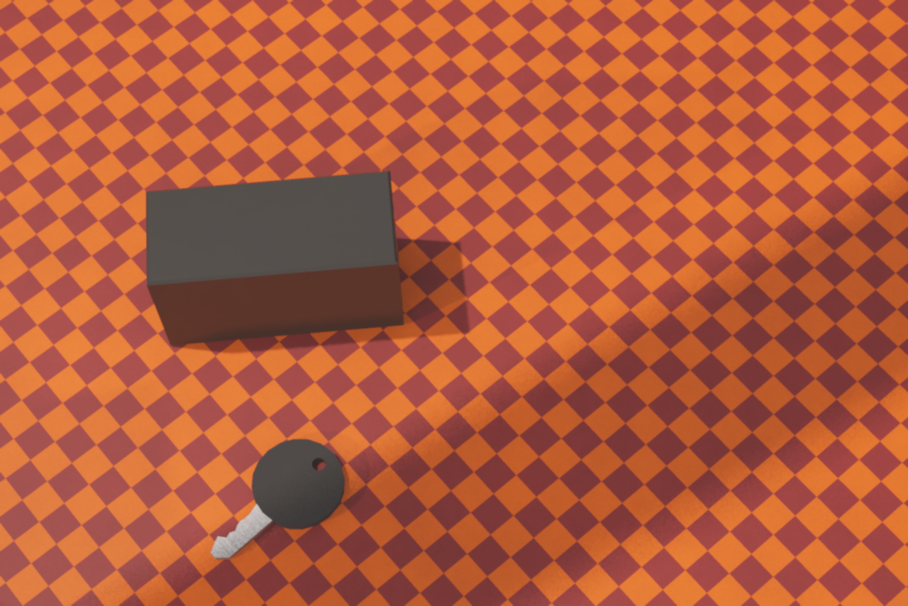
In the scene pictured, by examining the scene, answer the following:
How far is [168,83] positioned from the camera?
1.852 ft

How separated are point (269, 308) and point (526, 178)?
0.319ft

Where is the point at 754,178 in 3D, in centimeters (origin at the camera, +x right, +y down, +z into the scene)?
(9.6, -4.0, 54.5)

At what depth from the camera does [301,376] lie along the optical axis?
51.8 centimetres

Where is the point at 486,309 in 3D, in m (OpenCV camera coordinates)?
(0.010, 0.002, 0.526)

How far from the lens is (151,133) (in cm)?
55.6

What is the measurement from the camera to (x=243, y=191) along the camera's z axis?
1.630 feet

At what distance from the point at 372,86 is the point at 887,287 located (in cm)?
17.7

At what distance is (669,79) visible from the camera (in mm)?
562

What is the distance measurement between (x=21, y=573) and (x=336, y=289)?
4.81 inches

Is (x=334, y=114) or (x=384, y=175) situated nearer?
(x=384, y=175)

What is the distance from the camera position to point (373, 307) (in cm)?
51.1

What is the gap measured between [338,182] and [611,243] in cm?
9.3

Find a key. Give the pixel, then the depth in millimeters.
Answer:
[288,493], 498 millimeters

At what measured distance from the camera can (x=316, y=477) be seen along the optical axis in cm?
50.0

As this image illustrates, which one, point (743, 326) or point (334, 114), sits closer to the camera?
point (743, 326)

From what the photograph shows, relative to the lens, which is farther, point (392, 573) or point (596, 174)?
point (596, 174)

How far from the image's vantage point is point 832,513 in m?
0.50
